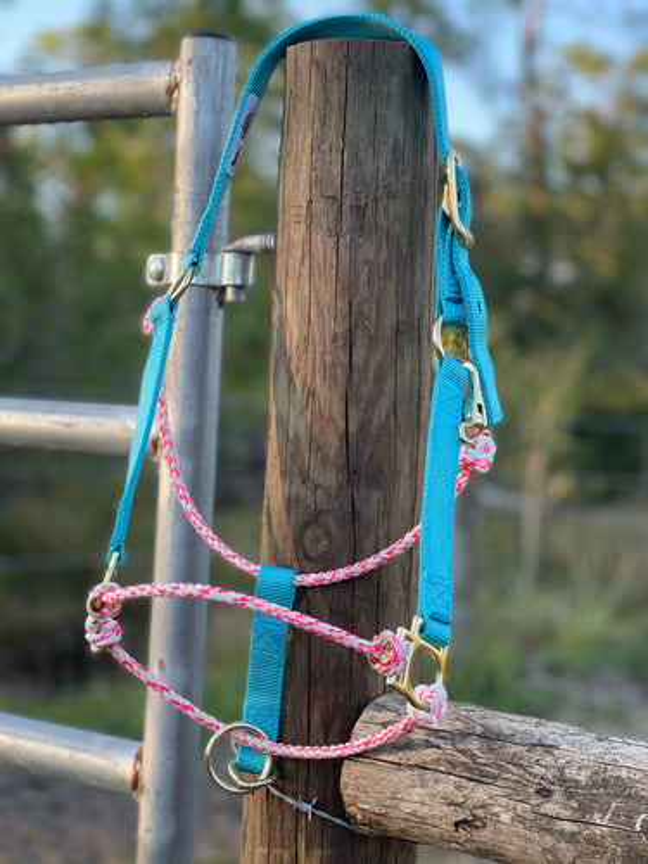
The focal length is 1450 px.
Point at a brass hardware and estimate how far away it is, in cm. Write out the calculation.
Pixel: (413, 650)
Edge pixels: (413, 705), (422, 619)
Size in pixels = √((422 - 413)² + (705 - 619)²) = 86 px
Physical size ≈ 5.8 cm
Depth = focal length · physical size / size in pixels = 1450 · 5.8 / 86 = 97.8 cm
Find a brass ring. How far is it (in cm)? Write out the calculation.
Pixel: (232, 766)
Edge pixels: (222, 726), (253, 790)
Size in pixels = √((253 - 222)² + (790 - 726)²) = 71 px
Physical size ≈ 5.1 cm
Depth = focal length · physical size / size in pixels = 1450 · 5.1 / 71 = 104.2 cm
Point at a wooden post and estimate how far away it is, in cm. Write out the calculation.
Pixel: (346, 400)
Edge pixels: (318, 856), (360, 40)
Size in pixels = √((360 - 318)² + (856 - 40)²) = 817 px
Physical size ≈ 59.8 cm
Depth = focal length · physical size / size in pixels = 1450 · 59.8 / 817 = 106.1 cm
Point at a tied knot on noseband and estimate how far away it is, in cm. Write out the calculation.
Pixel: (102, 617)
Edge pixels: (99, 650), (104, 583)
Size in pixels = √((104 - 99)² + (650 - 583)²) = 67 px
Physical size ≈ 5.0 cm
Depth = focal length · physical size / size in pixels = 1450 · 5.0 / 67 = 108.2 cm
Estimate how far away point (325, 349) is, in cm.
106.6
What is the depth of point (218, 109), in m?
1.141
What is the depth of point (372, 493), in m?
1.060
